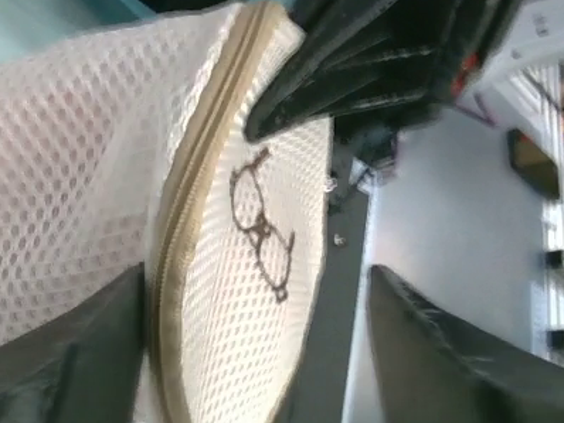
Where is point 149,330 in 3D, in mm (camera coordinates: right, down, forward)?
(-32, 29, 134)

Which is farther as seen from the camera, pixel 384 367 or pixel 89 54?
pixel 89 54

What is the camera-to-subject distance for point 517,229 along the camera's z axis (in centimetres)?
80.8

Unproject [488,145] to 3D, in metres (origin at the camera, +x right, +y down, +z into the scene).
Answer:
(0.295, -0.095, 0.800)

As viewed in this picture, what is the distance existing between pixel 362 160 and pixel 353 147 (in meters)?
0.017

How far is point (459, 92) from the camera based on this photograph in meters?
0.234

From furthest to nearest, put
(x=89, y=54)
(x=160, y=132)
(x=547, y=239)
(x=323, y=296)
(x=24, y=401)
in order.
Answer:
(x=547, y=239)
(x=323, y=296)
(x=89, y=54)
(x=160, y=132)
(x=24, y=401)

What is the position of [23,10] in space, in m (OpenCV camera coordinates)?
(-0.180, -0.140, 0.377)

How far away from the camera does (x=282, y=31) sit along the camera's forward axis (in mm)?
189

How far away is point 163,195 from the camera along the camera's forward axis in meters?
0.137

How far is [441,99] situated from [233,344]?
0.134 m

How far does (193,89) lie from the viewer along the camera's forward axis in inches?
5.67

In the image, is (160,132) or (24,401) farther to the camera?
(160,132)

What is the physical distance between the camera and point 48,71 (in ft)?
0.537

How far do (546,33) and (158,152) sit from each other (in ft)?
1.314

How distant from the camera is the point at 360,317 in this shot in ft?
1.755

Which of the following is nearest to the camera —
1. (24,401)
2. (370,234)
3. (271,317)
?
(24,401)

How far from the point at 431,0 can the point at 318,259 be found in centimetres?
11.6

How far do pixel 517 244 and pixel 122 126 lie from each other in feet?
2.470

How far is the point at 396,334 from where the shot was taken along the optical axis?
0.352 ft

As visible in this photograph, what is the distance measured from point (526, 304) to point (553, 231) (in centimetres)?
17.4

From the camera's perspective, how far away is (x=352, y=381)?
0.510 metres

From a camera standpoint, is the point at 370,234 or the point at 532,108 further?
the point at 532,108
